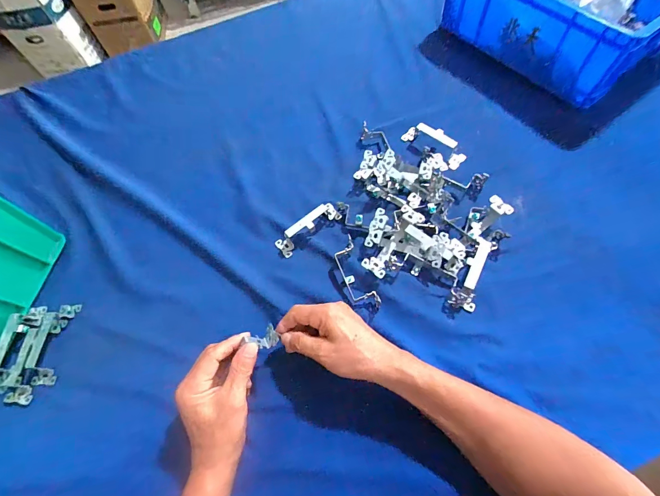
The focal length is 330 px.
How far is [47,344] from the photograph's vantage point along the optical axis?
1.462 ft

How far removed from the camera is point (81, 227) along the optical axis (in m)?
0.533

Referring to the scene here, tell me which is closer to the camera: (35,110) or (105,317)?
(105,317)

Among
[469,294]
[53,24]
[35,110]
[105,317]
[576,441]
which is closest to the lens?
[576,441]

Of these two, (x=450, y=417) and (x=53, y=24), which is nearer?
(x=450, y=417)

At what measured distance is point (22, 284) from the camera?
0.465 meters

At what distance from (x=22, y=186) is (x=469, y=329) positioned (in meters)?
0.770

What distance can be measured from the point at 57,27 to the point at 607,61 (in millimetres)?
2089

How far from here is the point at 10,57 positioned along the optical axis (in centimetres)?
194.2

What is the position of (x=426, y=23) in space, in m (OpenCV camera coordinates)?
(0.192, -0.445, 0.657)

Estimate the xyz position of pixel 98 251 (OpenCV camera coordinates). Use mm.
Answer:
(-358, 6, 512)

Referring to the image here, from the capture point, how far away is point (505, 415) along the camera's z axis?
1.080 feet

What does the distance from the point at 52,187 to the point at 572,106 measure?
0.893 m

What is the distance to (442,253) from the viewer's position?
42.8 centimetres

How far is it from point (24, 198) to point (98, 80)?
30.8 centimetres

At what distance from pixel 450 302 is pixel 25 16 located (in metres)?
2.144

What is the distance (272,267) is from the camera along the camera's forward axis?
0.478m

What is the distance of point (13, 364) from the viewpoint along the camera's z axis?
42.7cm

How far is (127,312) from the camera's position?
1.539 ft

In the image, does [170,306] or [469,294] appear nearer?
[469,294]

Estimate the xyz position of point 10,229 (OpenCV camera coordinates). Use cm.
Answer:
(-42.8, -2.5, 44.4)

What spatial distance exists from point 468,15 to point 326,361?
2.126 ft

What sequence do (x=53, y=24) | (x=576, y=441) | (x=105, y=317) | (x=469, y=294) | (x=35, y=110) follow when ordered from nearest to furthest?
(x=576, y=441)
(x=469, y=294)
(x=105, y=317)
(x=35, y=110)
(x=53, y=24)
